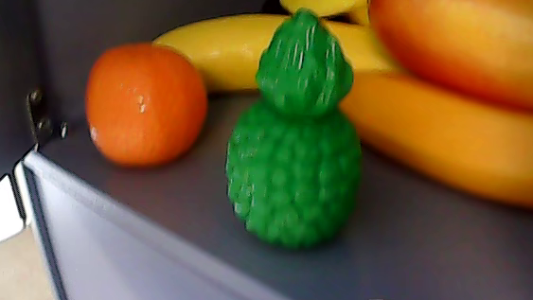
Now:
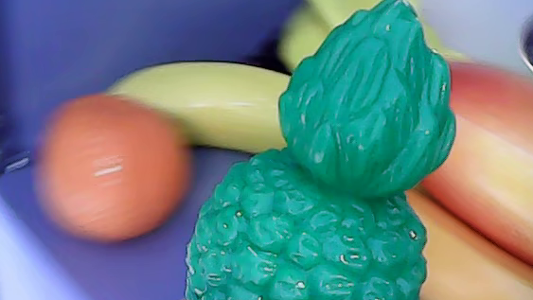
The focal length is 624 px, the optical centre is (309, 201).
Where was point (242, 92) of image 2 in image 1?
[249, 33]
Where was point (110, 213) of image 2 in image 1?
[148, 138]
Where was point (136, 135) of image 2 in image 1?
[160, 70]
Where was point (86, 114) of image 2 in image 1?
[115, 63]
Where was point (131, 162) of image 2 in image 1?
[159, 92]
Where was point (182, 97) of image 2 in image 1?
[197, 47]
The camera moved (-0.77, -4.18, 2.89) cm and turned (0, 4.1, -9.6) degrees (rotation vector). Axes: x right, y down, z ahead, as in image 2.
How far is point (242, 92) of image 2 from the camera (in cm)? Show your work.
Same point in image 1: (249, 33)
Lens distortion: small
Corrected for the turn = (249, 33) rotated by (0, -4.1, 9.6) degrees = (233, 20)
Disparity in y = 20 − 92 = -72 px
Pixels from centre = 20 − 201 = -181 px
Depth = (focal length × move down − pixels from centre × move ahead) ÷ disparity = (624 × (-4.18) − (-181) × 2.89) ÷ (-72) = (-2608.32 − (-523.09)) ÷ (-72) = -2085.23 ÷ (-72) = 29.0 cm
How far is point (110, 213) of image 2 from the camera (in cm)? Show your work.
Same point in image 1: (148, 138)
Lens distortion: small
Corrected for the turn = (148, 138) rotated by (0, -4.1, 9.6) degrees = (113, 106)
Disparity in y = 106 − 213 = -107 px
Pixels from centre = 106 − 201 = -95 px
Depth = (focal length × move down − pixels from centre × move ahead) ÷ disparity = (624 × (-4.18) − (-95) × 2.89) ÷ (-107) = (-2608.32 − (-274.55)) ÷ (-107) = -2333.77 ÷ (-107) = 21.8 cm
